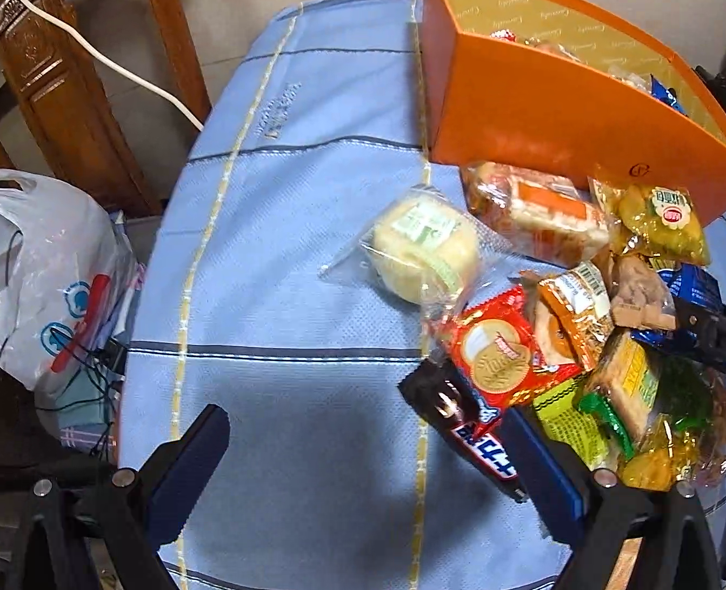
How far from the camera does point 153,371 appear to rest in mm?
189

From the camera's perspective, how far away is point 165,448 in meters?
0.072

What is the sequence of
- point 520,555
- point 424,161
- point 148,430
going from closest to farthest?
point 520,555 < point 148,430 < point 424,161

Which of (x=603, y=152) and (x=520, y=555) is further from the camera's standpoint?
(x=603, y=152)

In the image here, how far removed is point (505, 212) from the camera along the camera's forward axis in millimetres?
175

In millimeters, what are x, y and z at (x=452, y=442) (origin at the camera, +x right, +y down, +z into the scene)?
(49, 79, 163)

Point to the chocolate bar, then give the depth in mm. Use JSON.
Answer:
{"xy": [468, 430], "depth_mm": 150}

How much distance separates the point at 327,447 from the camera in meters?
0.174

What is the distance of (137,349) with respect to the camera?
19.4 cm

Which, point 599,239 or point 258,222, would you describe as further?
point 258,222

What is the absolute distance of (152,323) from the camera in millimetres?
200

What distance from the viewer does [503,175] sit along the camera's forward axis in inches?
7.15

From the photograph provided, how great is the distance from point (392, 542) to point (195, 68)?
1.592ft

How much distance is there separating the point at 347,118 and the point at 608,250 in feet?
0.748

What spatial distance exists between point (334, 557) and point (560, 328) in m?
0.186

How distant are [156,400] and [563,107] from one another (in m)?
0.326

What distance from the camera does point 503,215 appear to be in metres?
0.177

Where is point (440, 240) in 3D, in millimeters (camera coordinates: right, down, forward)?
(41, -29, 171)
